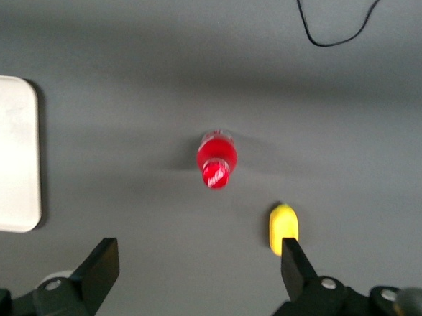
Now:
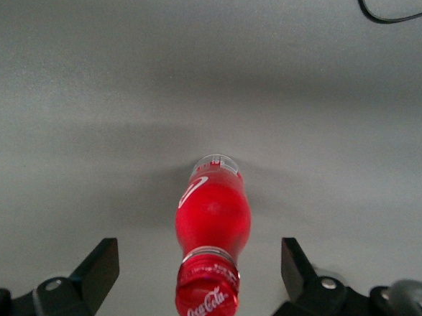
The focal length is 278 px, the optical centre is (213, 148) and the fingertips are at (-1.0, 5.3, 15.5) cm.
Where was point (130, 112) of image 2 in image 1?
[162, 100]
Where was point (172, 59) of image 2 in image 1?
[190, 67]
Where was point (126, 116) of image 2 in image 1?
[159, 103]
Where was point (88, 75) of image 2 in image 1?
[136, 76]
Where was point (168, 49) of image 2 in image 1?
[188, 61]
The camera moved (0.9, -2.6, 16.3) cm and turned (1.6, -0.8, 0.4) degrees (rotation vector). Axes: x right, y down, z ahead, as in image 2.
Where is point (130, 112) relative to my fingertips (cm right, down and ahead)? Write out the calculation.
In image 1: (162, 100)
Lens distortion: small
With the camera's turn undone = (162, 100) rotated by (-1.6, 0.8, -0.4) degrees = (166, 108)
Disparity in x = 166 - 130 = 36 px
Pixels from centre = 166 - 213 = -47 px
Depth = (focal length × move right - pixels from centre × move ahead) / disparity = (278 × 0.9 - (-47) × 16.3) / 36 = (250.2 - (-766.1)) / 36 = 1016.3 / 36 = 28.2 cm
Right of the camera = (x - centre x) × depth / focal length = (130 - 213) × 28.2 / 278 = -8.4 cm
Down from the camera = (y - centre y) × depth / focal length = (112 - 148) × 28.2 / 278 = -3.7 cm
From the fingertips = (right, down, depth) - fingertips = (-8.4, -3.7, 28.2) - (-1.0, 5.3, 15.5) = (-7.4, -9.0, 12.7) cm
Is that point where the fingertips would close? no
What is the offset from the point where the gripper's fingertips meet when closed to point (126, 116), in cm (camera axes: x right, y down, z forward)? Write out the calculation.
In image 1: (159, 103)
Lens distortion: small
With the camera's turn undone = (159, 103) rotated by (-1.6, 0.8, -0.4) degrees = (163, 111)
Disparity in x = 163 - 126 = 37 px
Pixels from centre = 163 - 213 = -50 px
Depth = (focal length × move right - pixels from centre × move ahead) / disparity = (278 × 0.9 - (-50) × 16.3) / 37 = (250.2 - (-815)) / 37 = 1065.2 / 37 = 28.8 cm
Right of the camera ≈ -9.2 cm
Down from the camera ≈ -3.3 cm
From the fingertips = (right, down, depth) - fingertips = (-9.2, -3.3, 28.8) - (-1.0, 5.3, 15.5) = (-8.2, -8.6, 13.3) cm
Is that point where the fingertips would close? no
